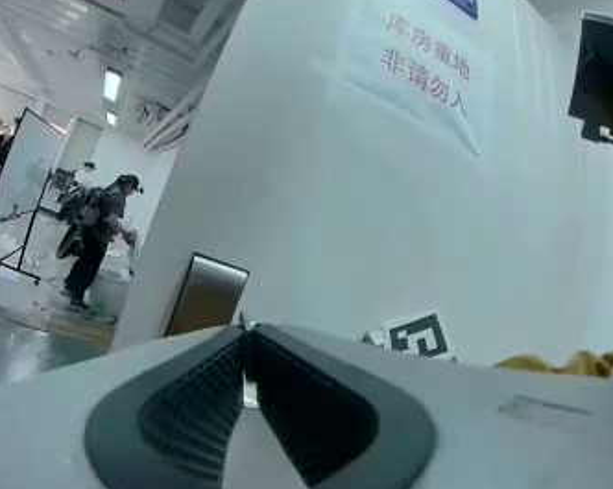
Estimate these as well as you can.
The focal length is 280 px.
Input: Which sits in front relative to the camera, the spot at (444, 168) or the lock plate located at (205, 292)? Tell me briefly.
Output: Should be the lock plate located at (205, 292).
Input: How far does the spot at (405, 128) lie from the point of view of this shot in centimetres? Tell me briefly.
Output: Looks like 38.4 centimetres.
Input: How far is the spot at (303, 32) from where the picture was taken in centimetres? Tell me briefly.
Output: Approximately 31.2 centimetres.
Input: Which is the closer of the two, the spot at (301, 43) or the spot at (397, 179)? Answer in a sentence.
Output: The spot at (301, 43) is the nearer one.
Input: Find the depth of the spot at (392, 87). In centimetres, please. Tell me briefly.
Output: 37.0 centimetres.
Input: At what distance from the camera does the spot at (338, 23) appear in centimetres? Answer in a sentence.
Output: The camera is 32.9 centimetres from the spot at (338, 23).
